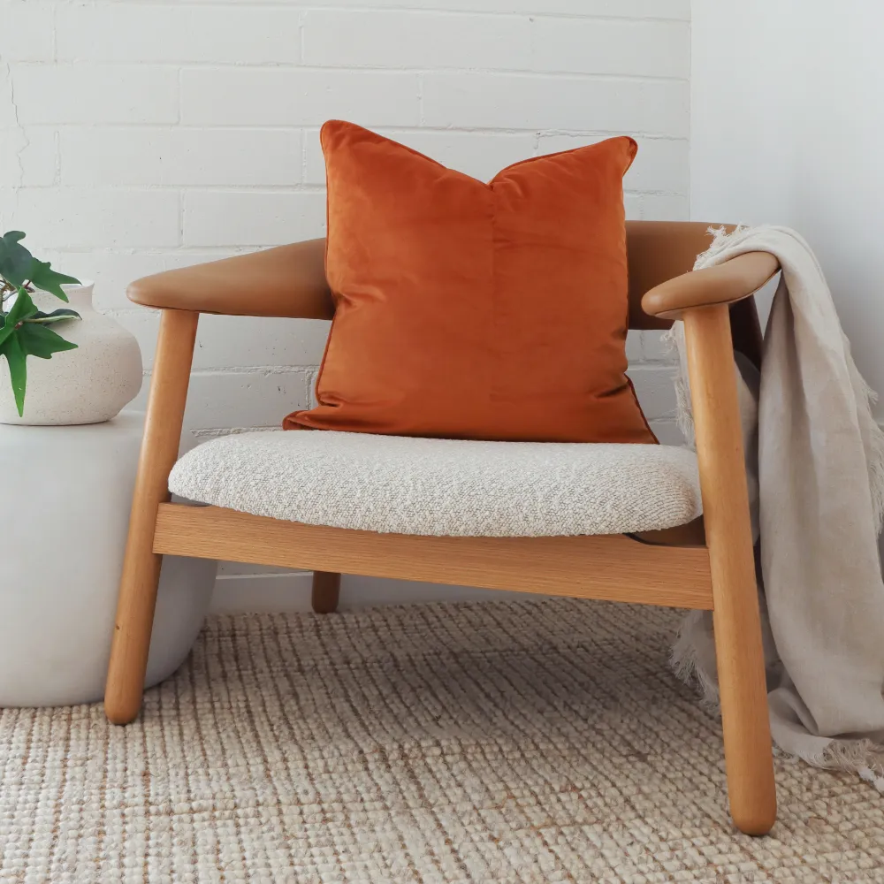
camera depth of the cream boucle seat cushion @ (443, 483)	5.3 feet
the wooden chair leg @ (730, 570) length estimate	1.8 feet
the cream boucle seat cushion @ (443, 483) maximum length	1.9 feet
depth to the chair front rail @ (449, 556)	5.5 feet
